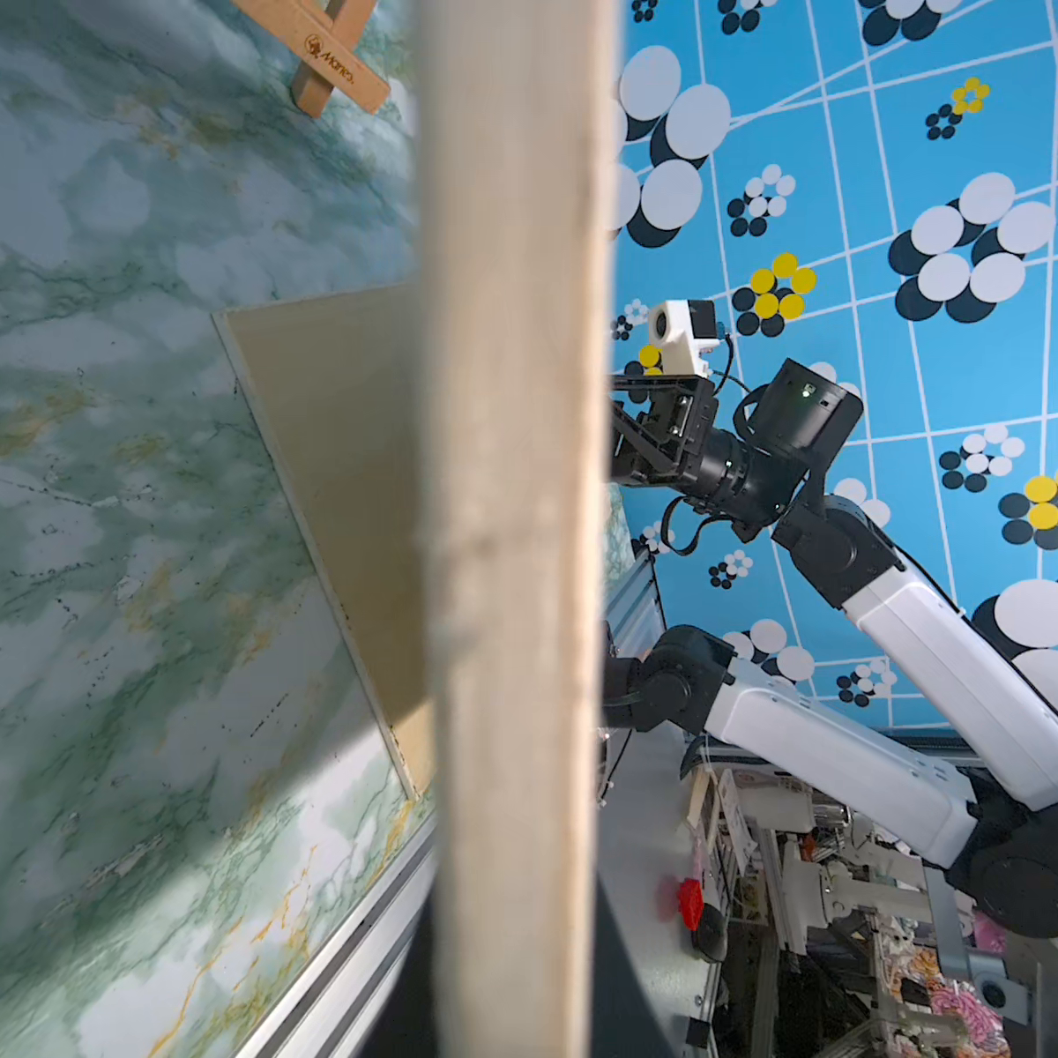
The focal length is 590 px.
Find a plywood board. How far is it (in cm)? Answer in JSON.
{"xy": [309, 413], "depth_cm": 35.6}
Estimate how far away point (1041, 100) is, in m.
0.58
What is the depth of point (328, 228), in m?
0.40
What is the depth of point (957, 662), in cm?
42.4
